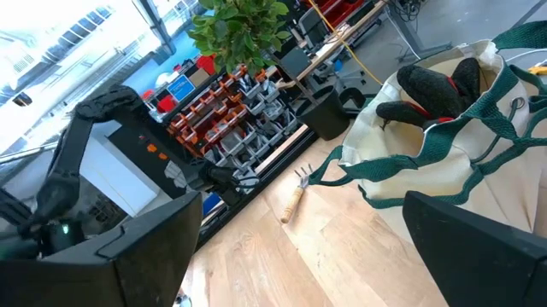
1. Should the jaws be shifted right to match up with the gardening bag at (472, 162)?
yes
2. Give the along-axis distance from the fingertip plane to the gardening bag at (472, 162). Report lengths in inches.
3.6
